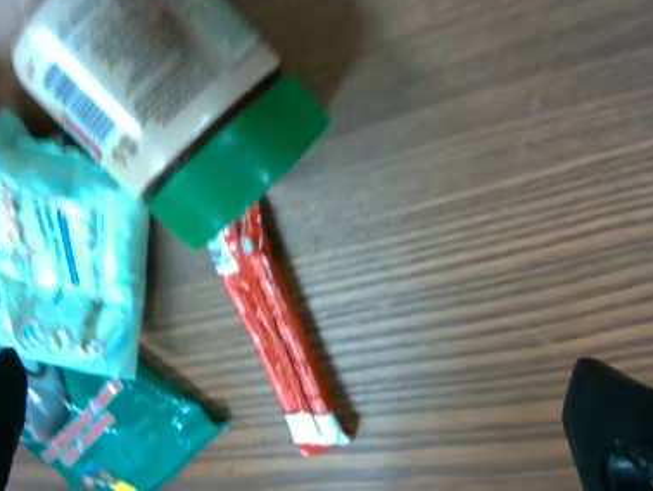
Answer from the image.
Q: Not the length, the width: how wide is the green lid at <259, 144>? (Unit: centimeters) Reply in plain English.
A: In reality, the green lid at <259, 144> is 2 cm wide.
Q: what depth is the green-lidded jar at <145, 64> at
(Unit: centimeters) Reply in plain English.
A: The green-lidded jar at <145, 64> lies at roughly 16 cm from the camera.
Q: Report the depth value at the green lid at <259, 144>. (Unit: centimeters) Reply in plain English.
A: From the lens, the green lid at <259, 144> is about 16 cm away.
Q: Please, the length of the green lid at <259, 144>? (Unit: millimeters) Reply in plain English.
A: Measured along its longest side, the green lid at <259, 144> is about 60 mm.
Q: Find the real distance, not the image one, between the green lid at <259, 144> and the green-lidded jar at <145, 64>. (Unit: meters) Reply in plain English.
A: A straight line from the green lid at <259, 144> to the green-lidded jar at <145, 64> would be 0.04 m long.
